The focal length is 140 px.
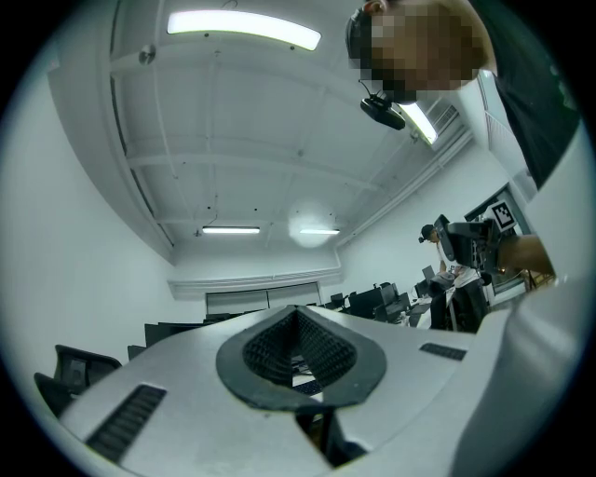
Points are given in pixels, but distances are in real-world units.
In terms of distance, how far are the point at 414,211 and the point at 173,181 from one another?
5.189 m

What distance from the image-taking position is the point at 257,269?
12.990 ft

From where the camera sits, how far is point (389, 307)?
1154 mm

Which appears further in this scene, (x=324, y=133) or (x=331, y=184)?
(x=331, y=184)

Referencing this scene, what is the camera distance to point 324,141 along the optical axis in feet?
6.998

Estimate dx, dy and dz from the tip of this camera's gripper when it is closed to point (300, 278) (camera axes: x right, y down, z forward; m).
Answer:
(0.091, 1.208, 4.193)

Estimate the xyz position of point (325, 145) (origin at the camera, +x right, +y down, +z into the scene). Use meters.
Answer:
(0.505, -1.650, 2.215)

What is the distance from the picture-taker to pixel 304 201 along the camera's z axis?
133.09 inches

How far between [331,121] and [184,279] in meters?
4.575

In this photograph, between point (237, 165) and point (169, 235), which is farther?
point (169, 235)

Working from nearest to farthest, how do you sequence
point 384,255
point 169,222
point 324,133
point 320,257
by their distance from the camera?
1. point 324,133
2. point 169,222
3. point 384,255
4. point 320,257

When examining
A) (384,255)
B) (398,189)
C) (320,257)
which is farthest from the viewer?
(320,257)

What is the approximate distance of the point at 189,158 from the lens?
1.653 metres

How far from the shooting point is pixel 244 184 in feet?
8.516

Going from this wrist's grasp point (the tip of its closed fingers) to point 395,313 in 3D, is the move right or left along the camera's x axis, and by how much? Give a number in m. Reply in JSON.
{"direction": "right", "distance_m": 1.020}

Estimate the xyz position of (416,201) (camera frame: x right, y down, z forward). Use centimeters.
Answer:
(285.9, -87.2, 270.4)

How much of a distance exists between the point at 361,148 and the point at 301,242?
3.328 m

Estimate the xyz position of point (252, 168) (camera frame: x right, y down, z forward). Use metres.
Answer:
(-0.795, -1.257, 2.303)

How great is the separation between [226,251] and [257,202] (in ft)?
6.020

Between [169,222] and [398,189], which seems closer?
[169,222]

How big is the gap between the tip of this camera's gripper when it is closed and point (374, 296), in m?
2.013

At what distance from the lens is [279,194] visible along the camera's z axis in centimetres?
301.3

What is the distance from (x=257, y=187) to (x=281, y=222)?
1.135m

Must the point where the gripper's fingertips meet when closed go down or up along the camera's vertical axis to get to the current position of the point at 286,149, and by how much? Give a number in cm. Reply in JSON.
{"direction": "up", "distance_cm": 156.0}

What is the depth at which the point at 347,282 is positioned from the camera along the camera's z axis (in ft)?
15.415

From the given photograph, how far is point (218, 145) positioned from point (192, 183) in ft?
3.068

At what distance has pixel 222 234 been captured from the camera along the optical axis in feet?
12.197
